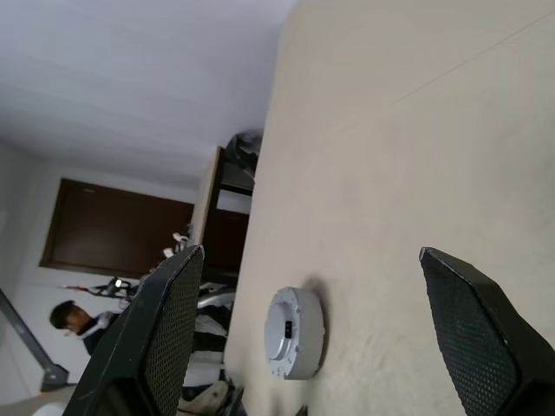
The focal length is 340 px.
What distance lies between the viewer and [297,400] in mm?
376

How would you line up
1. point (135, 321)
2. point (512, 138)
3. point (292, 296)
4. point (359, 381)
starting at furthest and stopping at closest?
point (292, 296) → point (359, 381) → point (512, 138) → point (135, 321)

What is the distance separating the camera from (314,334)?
1.074ft

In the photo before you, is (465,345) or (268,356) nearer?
(465,345)

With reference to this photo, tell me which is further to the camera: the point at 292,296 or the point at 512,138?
the point at 292,296

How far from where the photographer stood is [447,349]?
0.087 metres

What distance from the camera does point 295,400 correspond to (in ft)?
1.248

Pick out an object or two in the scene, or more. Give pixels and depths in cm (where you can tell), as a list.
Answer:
- housing (295, 333): 33.0 cm
- dark shelf (230, 185)

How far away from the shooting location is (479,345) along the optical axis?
0.236 feet

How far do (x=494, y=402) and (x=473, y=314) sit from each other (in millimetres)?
17

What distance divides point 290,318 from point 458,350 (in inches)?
10.76

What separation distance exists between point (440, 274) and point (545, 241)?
108 mm

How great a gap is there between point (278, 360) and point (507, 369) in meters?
0.315

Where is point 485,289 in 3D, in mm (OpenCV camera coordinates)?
(47, 19, 75)

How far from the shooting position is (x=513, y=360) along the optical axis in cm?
6.2

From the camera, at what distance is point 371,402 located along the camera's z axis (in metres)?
0.259

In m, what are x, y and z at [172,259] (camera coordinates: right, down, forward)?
(-0.027, 0.014, 0.091)

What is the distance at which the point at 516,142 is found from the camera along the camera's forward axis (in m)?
0.180
